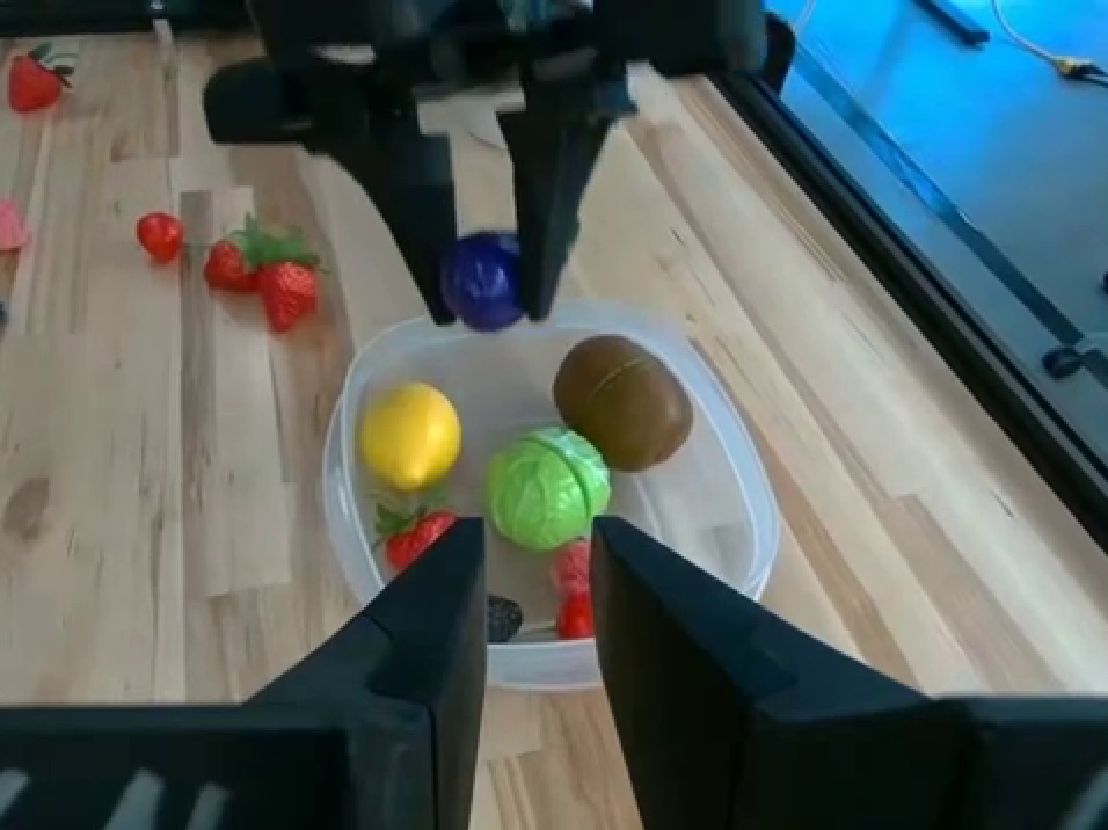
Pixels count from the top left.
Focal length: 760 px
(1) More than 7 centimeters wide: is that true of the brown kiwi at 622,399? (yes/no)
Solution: no
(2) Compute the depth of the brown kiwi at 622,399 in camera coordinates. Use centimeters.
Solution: 31.6
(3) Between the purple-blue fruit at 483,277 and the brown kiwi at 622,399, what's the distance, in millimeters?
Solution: 89
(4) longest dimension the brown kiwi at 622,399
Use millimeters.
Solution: 64
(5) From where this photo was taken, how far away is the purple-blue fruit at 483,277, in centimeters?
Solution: 26.3
